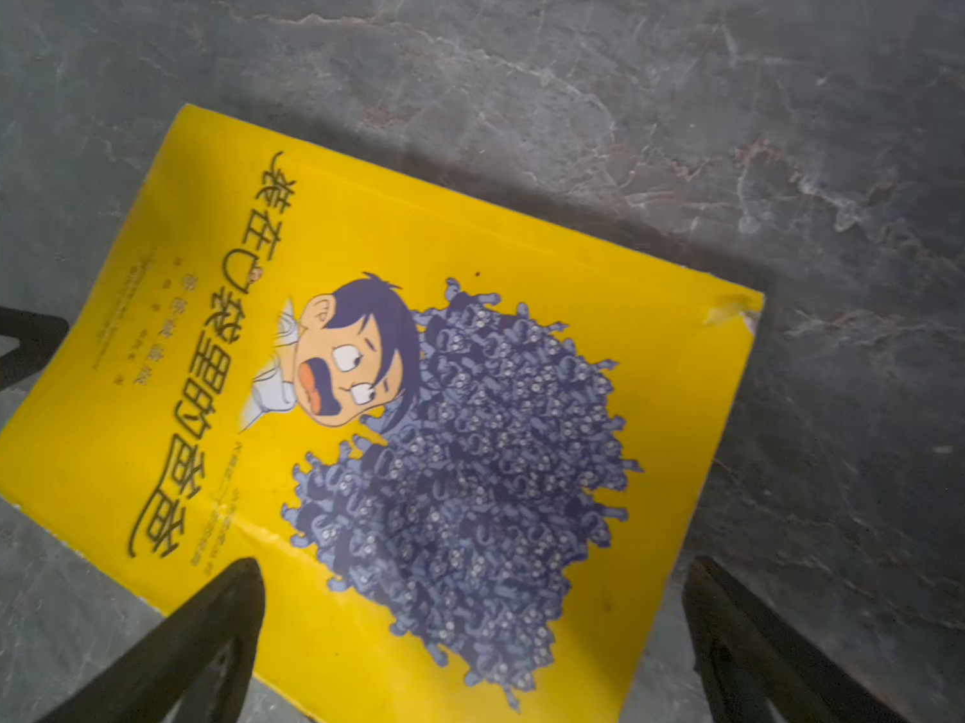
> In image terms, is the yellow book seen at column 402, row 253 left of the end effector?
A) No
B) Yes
B)
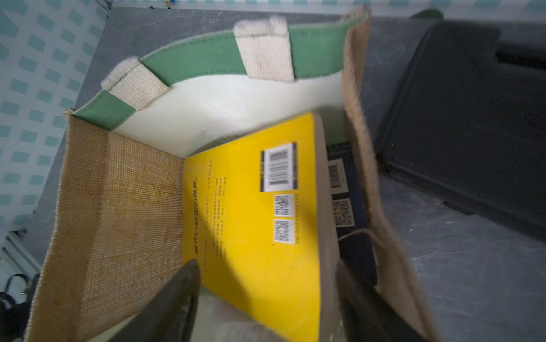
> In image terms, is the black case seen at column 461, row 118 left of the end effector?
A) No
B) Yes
A)
